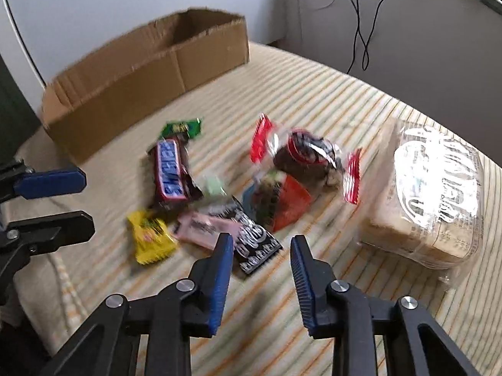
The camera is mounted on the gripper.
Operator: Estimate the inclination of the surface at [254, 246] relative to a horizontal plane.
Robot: 20 deg.
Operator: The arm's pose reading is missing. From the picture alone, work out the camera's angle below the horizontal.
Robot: 58 deg.
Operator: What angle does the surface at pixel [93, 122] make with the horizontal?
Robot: 83 deg.
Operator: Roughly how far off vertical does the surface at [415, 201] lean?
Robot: 73 deg.
